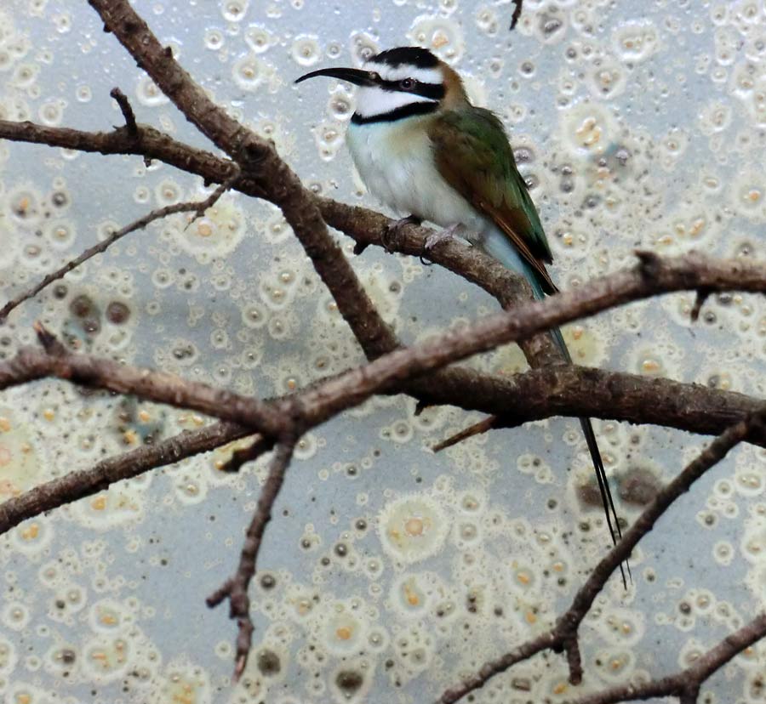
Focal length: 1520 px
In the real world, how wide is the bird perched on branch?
5.4 cm or so.
